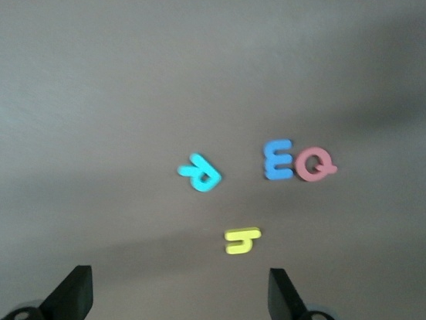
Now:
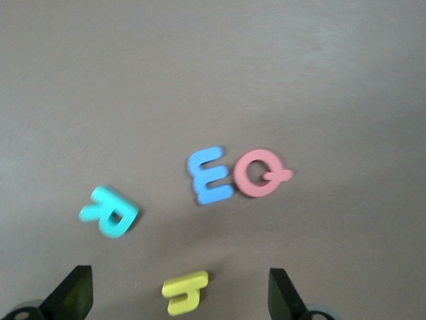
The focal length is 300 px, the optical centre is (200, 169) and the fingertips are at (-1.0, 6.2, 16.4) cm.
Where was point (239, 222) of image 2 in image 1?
[291, 196]
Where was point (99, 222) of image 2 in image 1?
[192, 178]
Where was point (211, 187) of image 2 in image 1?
[278, 168]
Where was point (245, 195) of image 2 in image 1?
[300, 178]
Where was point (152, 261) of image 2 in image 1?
[223, 213]
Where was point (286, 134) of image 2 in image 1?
[339, 140]
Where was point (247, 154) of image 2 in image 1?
[308, 149]
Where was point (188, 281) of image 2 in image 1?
[245, 232]
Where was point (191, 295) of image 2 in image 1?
[245, 242]
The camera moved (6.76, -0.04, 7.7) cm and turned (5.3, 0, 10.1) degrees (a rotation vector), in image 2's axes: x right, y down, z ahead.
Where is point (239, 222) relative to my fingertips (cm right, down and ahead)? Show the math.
Same point in image 1: (291, 196)
Lens distortion: small
Corrected for the turn = (291, 196) rotated by (-5.3, 0, -10.1) degrees = (298, 207)
Disparity in x = 298 − 239 = 59 px
Pixels from centre = 298 − 200 = 98 px
Depth = (focal length × move right − pixels from centre × move ahead) ÷ disparity = (300 × 6.76 − 98 × 7.7) ÷ 59 = (2028 − 754.6) ÷ 59 = 1273.4 ÷ 59 = 21.6 cm
Right of the camera = (x − centre x) × depth ÷ focal length = (239 − 200) × 21.6 ÷ 300 = 2.8 cm
Down from the camera = (y − centre y) × depth ÷ focal length = (222 − 169) × 21.6 ÷ 300 = 3.8 cm
Offset = (right, down, depth) − fingertips = (2.8, 3.8, 21.6) − (-1.0, 6.2, 16.4) = (3.8, -2.4, 5.2) cm
Between the fingers? no
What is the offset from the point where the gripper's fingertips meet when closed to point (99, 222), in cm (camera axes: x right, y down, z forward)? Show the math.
Same point in image 1: (192, 178)
Lens distortion: small
Corrected for the turn = (192, 178) rotated by (-5.3, 0, -10.1) degrees = (196, 207)
Disparity in x = 196 − 99 = 97 px
Pixels from centre = 196 − 200 = -4 px
Depth = (focal length × move right − pixels from centre × move ahead) ÷ disparity = (300 × 6.76 − (-4) × 7.7) ÷ 97 = (2028 − (-30.8)) ÷ 97 = 2058.8 ÷ 97 = 21.2 cm
Right of the camera = (x − centre x) × depth ÷ focal length = (99 − 200) × 21.2 ÷ 300 = -7.1 cm
Down from the camera = (y − centre y) × depth ÷ focal length = (222 − 169) × 21.2 ÷ 300 = 3.7 cm
Offset = (right, down, depth) − fingertips = (-7.1, 3.7, 21.2) − (-1.0, 6.2, 16.4) = (-6.1, -2.5, 4.8) cm
Between the fingers? no
